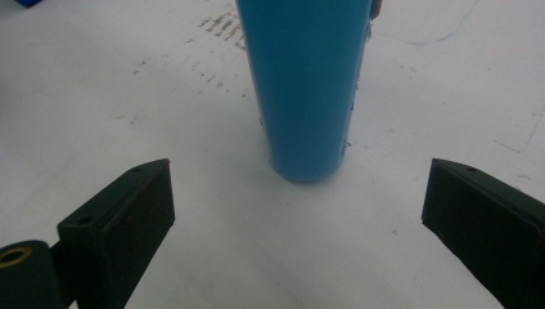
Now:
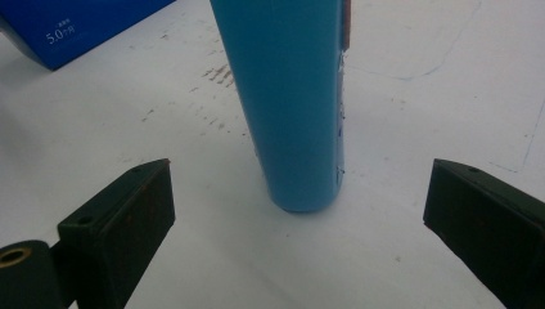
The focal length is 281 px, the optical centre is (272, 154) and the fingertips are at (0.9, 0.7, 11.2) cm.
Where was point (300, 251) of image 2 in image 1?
[299, 223]
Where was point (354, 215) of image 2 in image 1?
[354, 189]
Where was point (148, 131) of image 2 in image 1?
[140, 87]
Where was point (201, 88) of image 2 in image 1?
[197, 39]
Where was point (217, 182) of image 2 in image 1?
[216, 147]
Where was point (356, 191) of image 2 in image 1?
[358, 162]
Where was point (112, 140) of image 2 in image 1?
[102, 96]
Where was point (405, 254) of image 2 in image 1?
[402, 227]
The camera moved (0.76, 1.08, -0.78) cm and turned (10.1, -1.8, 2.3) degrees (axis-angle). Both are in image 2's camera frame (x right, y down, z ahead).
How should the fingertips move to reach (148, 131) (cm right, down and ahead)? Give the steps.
Same point in image 1: (140, 87)
Lens distortion: small, but the shift is too small to rely on once the turn is undone
Depth ≈ 26.8 cm
Right of the camera = (x - centre x) · depth / focal length = (148 - 272) · 26.8 / 281 = -11.8 cm
Down from the camera = (y - centre y) · depth / focal length = (131 - 154) · 26.8 / 281 = -2.2 cm
Offset = (right, down, depth) - fingertips = (-11.8, -2.2, 26.8) - (0.9, 0.7, 11.2) = (-12.7, -2.9, 15.6) cm
Would closing now pinch that exact spot? no
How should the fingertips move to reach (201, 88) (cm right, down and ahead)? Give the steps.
Same point in image 1: (197, 39)
Lens distortion: small
Without the rotation = (197, 39) rotated by (-10.1, 1.8, -2.3) degrees = (207, 97)
Shift in y = 97 - 88 = 9 px, too small to triangulate
Depth ≈ 29.6 cm
Right of the camera = (x - centre x) · depth / focal length = (201 - 272) · 29.6 / 281 = -7.5 cm
Down from the camera = (y - centre y) · depth / focal length = (88 - 154) · 29.6 / 281 = -7.0 cm
Offset = (right, down, depth) - fingertips = (-7.5, -7.0, 29.6) - (0.9, 0.7, 11.2) = (-8.4, -7.7, 18.4) cm
Would closing now pinch that exact spot? no
